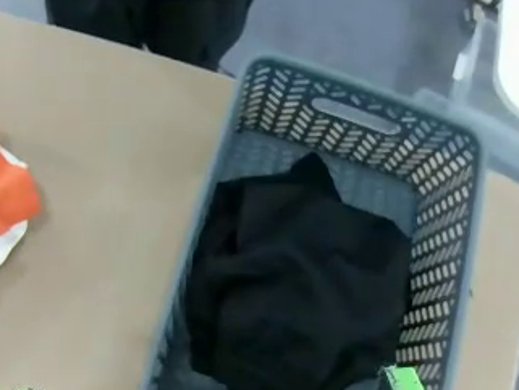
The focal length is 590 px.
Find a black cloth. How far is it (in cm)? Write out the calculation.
Pixel: (298, 277)
Opposite edges: (193, 264), (402, 312)
Span in the image = √((402 − 193)² + (312 − 264)²) = 214 px
Physical span ≈ 16.1 cm
Distance from the camera = focal length × physical span ÷ span in the image = 590 × 16.1 ÷ 214 = 44.4 cm
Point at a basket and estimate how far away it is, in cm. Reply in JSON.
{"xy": [406, 164], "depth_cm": 55.7}
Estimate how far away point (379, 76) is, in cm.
164.6
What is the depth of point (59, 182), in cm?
53.9
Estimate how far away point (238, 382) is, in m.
0.419
